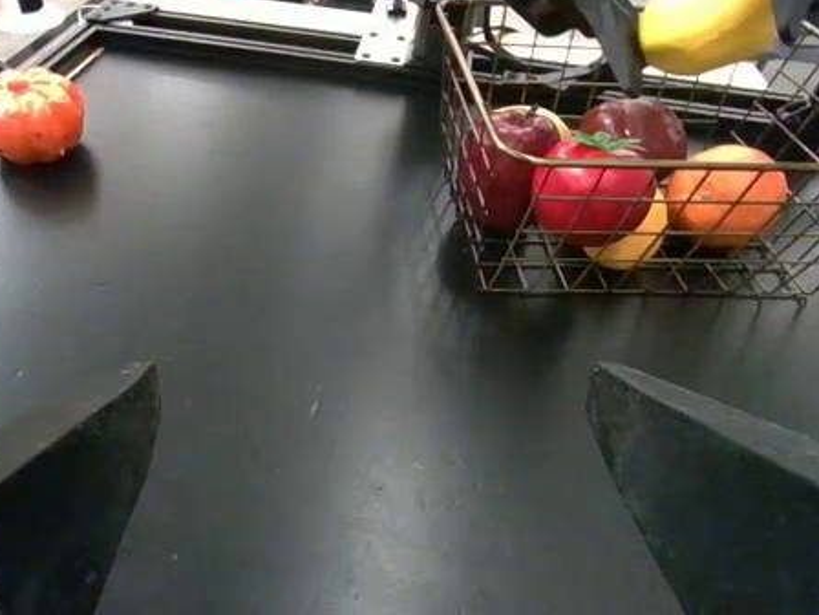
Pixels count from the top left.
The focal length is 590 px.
- Which side would I find the fruit basket seen at column 629, row 178 on relative to my fingers, left or right?
- Right
- Determine the axial distance between the fingertips and the fruit basket seen at column 629, row 178.
- ~23.8 centimetres
- Quick one: in the hand's frame, is the fruit basket seen at column 629, row 178 up or down from the tool line, and how far?
- 0.2 centimetres up
